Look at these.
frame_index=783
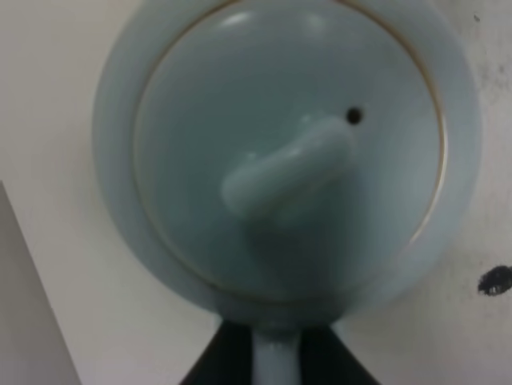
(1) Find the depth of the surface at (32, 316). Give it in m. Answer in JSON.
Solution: {"value_m": 0.326}
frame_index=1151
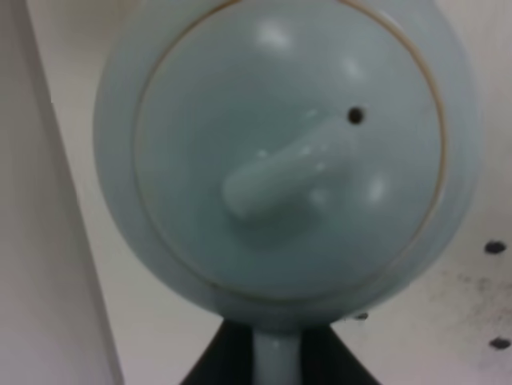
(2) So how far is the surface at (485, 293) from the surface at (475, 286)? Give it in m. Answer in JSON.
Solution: {"value_m": 0.006}
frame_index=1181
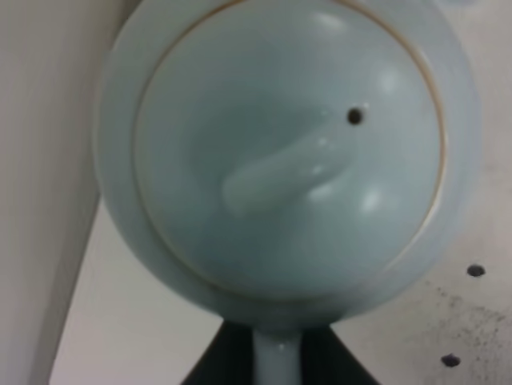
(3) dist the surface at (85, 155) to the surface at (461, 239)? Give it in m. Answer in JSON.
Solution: {"value_m": 0.290}
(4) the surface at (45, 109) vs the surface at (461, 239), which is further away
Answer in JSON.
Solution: {"value": "surface at (45, 109)"}
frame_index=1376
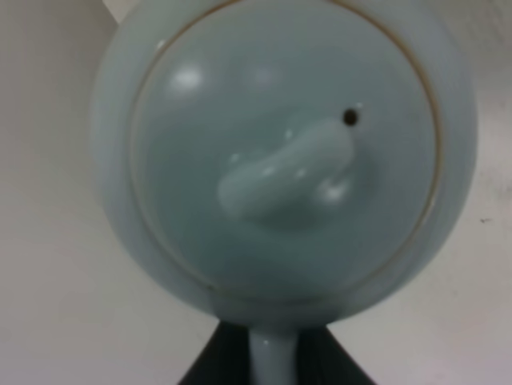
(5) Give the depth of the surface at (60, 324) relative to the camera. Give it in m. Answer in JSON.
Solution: {"value_m": 0.307}
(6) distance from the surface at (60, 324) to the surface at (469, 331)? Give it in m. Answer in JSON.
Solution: {"value_m": 0.248}
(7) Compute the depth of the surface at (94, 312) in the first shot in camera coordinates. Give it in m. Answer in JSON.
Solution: {"value_m": 0.302}
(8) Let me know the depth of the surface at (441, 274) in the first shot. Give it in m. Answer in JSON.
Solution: {"value_m": 0.192}
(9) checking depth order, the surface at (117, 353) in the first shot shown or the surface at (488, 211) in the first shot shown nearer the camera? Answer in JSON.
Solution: {"value": "surface at (488, 211) in the first shot shown"}
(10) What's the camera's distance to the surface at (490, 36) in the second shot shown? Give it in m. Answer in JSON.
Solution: {"value_m": 0.209}
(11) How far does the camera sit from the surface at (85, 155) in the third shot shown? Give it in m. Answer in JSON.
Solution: {"value_m": 0.399}
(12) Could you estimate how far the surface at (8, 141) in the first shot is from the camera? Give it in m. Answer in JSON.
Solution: {"value_m": 0.296}
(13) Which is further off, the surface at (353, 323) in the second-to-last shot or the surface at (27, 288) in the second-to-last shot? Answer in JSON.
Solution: {"value": "surface at (27, 288) in the second-to-last shot"}
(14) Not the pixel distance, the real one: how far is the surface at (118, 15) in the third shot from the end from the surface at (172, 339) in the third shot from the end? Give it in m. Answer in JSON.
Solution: {"value_m": 0.242}
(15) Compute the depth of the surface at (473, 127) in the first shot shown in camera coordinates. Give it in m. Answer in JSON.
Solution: {"value_m": 0.166}
